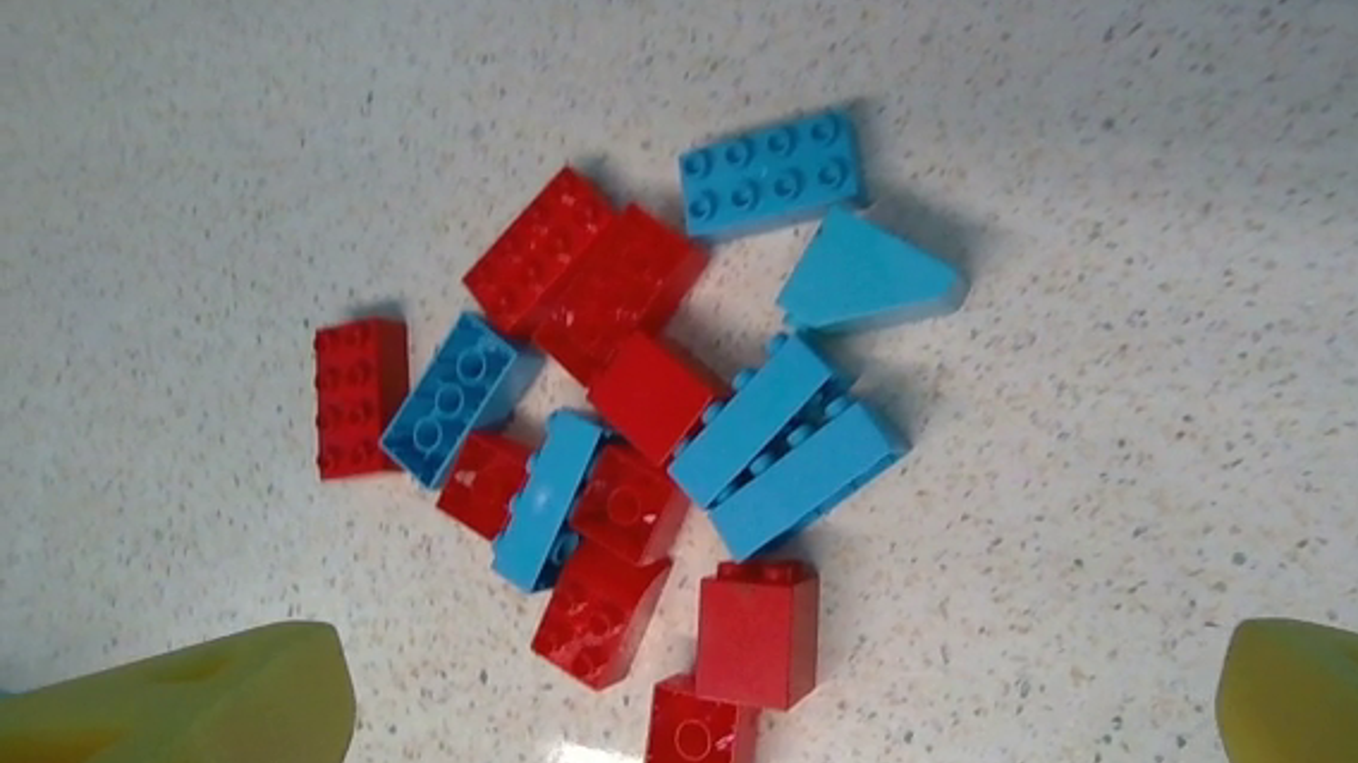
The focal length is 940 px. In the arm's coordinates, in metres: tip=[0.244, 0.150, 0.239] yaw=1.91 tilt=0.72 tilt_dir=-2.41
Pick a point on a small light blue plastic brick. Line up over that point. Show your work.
Small light blue plastic brick: pixel (474, 381)
Spot straight below the gripper: (1007, 554)
Gap right in the image: about -0.192 m
Gap up in the image: about 0.063 m
Image right, in the arm's axes = (cos(yaw), sin(yaw)) = (cos(1.91), sin(1.91)) = (-0.333, 0.943)
Image up, in the arm's axes = (-sin(yaw), cos(yaw)) = (-0.943, -0.333)
Move = gap right * image right + gap up * image up = -0.192 * (-0.333, 0.943) + 0.063 * (-0.943, -0.333) = (0.005, -0.202) m
New position = tip + move = (0.244, 0.150) + (0.005, -0.202) = (0.249, -0.052) m
Length of the move = sqrt(0.005^2 + (-0.202)^2) = 0.202 m
Lined up to begin with (within 0.02 m)? 0.202 >= 0.02, so no
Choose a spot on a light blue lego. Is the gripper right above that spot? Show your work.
Light blue lego: pixel (534, 548)
Spot straight below the gripper: (1007, 554)
Gap right in the image: about -0.157 m
Gap up in the image: about 0.002 m
Image right, in the arm's axes = (cos(yaw), sin(yaw)) = (cos(1.91), sin(1.91)) = (-0.333, 0.943)
Image up, in the arm's axes = (-sin(yaw), cos(yaw)) = (-0.943, -0.333)
Move = gap right * image right + gap up * image up = -0.157 * (-0.333, 0.943) + 0.002 * (-0.943, -0.333) = (0.050, -0.149) m
New position = tip + move = (0.244, 0.150) + (0.050, -0.149) = (0.294, 0.001) m
Length of the move = sqrt(0.050^2 + (-0.149)^2) = 0.157 m
Lined up (within 0.02 m)? 0.157 >= 0.02, so no
